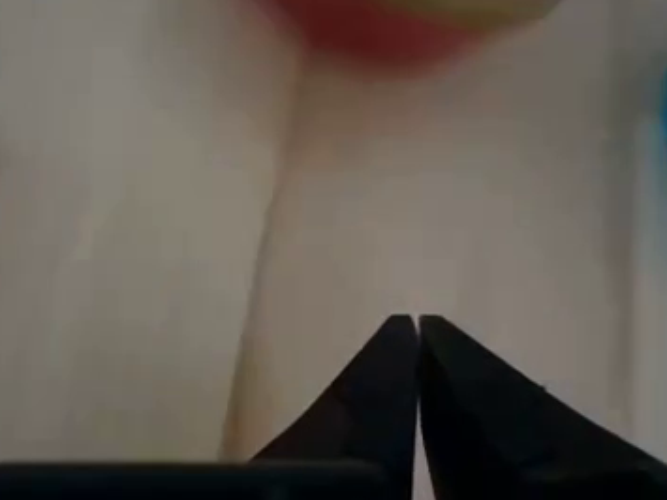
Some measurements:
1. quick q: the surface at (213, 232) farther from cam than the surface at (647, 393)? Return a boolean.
False
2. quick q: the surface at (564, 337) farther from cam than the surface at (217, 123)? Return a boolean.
True
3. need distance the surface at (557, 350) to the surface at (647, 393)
~0.043 meters.
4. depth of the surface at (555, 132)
~0.227 meters.
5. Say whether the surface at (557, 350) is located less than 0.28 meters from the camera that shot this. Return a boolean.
True
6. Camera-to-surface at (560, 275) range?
~0.214 meters.
